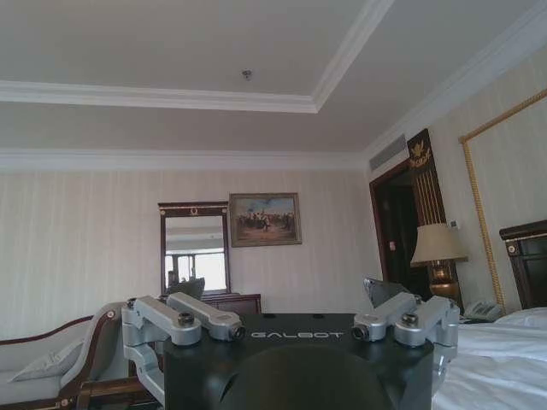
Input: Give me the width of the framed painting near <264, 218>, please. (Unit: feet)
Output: around 2.6 feet
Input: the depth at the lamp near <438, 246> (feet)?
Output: around 8.5 feet
